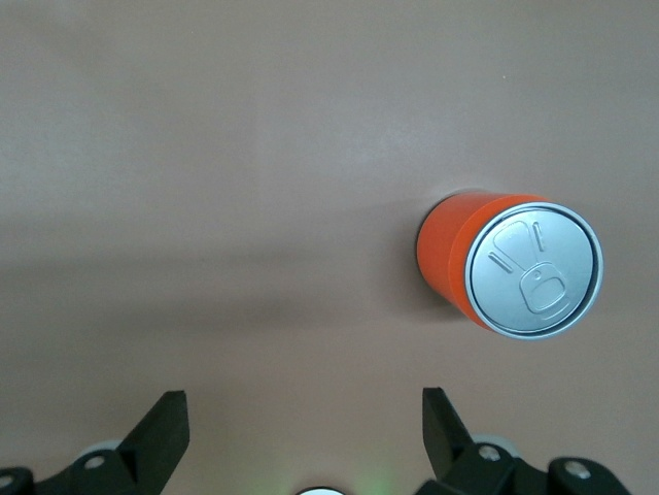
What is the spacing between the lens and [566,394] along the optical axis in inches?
27.85

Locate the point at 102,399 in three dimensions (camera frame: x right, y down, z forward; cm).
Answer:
(-40.2, 26.3, 69.1)

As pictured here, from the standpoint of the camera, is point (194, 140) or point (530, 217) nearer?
point (530, 217)

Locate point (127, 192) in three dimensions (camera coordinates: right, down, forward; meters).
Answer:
(-0.331, -0.092, 0.640)

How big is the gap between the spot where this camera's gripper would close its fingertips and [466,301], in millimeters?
353

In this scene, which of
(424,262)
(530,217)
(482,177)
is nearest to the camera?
(530,217)

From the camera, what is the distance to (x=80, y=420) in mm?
696

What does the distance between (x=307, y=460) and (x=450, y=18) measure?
780 mm

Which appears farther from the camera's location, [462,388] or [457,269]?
[462,388]

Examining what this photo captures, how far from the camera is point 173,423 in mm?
136

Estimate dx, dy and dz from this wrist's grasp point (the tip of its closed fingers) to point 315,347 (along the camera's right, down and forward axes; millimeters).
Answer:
(-18, 108, 522)

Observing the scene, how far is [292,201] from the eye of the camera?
2.125 ft

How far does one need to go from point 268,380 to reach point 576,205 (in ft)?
1.964

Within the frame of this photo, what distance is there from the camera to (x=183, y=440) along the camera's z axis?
0.179m

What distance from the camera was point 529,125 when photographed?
25.07 inches

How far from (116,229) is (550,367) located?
2.554 feet

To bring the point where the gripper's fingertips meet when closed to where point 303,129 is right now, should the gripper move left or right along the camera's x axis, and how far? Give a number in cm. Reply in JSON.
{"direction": "left", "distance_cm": 3.5}

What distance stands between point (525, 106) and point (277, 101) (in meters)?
0.395

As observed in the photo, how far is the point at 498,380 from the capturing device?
701 mm

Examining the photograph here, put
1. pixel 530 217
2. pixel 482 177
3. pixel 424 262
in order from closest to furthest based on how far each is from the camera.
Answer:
pixel 530 217
pixel 424 262
pixel 482 177

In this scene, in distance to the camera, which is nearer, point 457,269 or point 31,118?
point 457,269

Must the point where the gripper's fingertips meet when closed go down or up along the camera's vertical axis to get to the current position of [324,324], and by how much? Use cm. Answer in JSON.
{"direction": "down", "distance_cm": 6.8}

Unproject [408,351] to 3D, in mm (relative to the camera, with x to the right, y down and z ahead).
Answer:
(132, 177, 690)

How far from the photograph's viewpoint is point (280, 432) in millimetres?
707

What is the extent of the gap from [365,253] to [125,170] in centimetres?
40.9

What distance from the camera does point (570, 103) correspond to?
633mm

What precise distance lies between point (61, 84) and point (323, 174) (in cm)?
43.1
